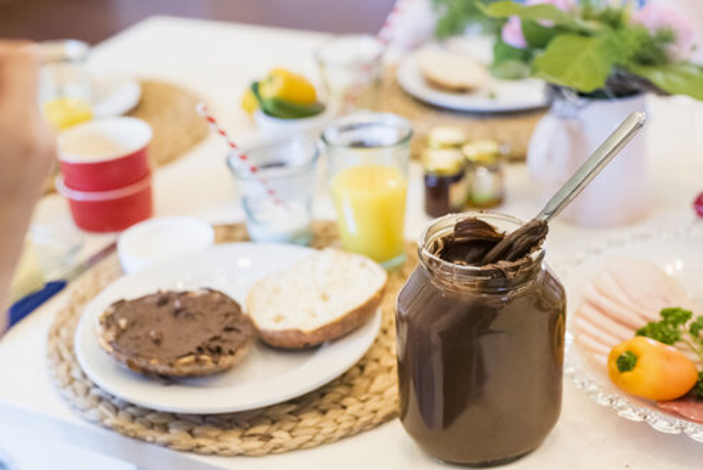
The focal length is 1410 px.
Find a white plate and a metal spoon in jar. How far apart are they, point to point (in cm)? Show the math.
White plate: at (245, 376), depth ≈ 112.8 cm
Metal spoon in jar: at (564, 194), depth ≈ 98.4 cm
Difference across the image ≈ 27.2 cm
Depth difference = 112.8 - 98.4 = 14.4 cm
Total distance = sqrt(difference across the image^2 + depth difference^2) = sqrt(27.2^2 + 14.4^2) = 30.8 cm
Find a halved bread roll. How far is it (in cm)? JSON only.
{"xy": [317, 300], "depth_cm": 116.3}
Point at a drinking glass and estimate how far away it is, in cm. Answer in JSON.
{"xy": [370, 182], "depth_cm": 129.1}
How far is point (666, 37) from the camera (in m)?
1.26
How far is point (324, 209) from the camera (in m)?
1.41
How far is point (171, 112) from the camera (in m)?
1.65
